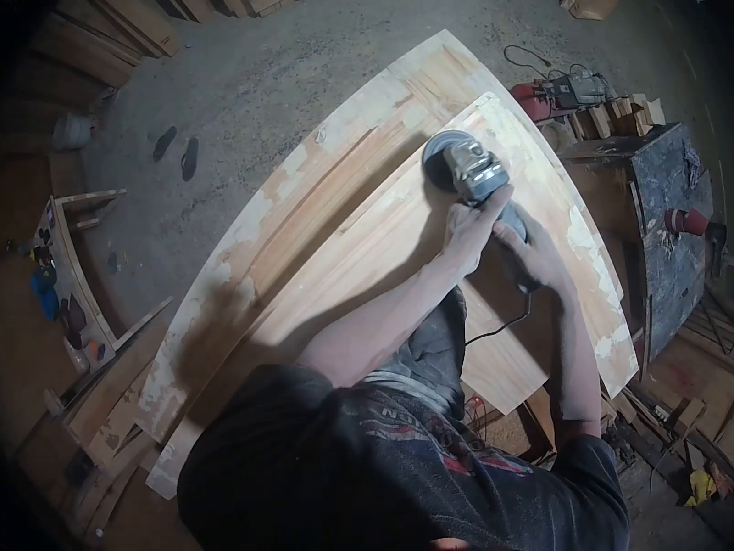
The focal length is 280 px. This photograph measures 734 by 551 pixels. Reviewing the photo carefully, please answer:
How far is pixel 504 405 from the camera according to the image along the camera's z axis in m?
0.960

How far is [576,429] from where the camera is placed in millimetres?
271

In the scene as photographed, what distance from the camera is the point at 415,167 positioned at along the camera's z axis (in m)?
0.436

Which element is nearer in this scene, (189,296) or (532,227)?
(532,227)

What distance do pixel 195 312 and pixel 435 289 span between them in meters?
0.812

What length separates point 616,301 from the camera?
508 mm

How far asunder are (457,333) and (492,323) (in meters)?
0.267

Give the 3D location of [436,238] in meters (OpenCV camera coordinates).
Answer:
(0.118, -0.064, 0.468)

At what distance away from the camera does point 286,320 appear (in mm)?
505

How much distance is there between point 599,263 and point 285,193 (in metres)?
0.810

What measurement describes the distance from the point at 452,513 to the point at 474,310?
765mm

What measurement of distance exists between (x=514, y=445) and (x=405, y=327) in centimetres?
192.0

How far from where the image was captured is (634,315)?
4.008ft

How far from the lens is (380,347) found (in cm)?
36.0

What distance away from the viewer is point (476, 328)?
0.859m

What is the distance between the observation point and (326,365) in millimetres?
348

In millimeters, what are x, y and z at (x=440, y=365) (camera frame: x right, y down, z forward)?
(167, 211, 615)

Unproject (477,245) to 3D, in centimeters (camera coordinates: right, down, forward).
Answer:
(15.0, -4.2, 36.3)

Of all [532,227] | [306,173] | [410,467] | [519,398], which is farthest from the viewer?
[519,398]

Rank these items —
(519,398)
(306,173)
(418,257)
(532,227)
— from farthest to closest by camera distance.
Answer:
(519,398) → (306,173) → (418,257) → (532,227)

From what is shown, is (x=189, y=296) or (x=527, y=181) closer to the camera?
(x=527, y=181)

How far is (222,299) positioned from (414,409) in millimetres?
703

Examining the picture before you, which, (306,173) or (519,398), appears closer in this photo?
(306,173)
